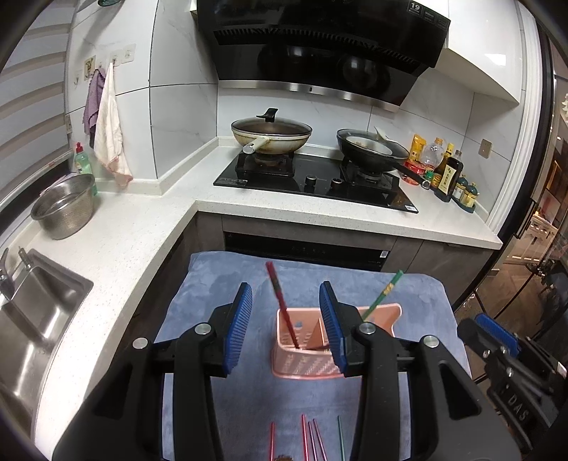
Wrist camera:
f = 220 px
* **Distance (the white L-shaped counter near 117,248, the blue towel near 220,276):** 11.0 inches
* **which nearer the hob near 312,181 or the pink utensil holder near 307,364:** The pink utensil holder
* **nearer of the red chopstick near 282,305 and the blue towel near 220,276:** The red chopstick
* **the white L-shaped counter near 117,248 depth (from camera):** 16.7 inches
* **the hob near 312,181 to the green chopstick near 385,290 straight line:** 20.9 inches
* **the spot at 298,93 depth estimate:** 36.1 inches
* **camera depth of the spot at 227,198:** 25.7 inches
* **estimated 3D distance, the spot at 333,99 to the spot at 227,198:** 28.9 inches
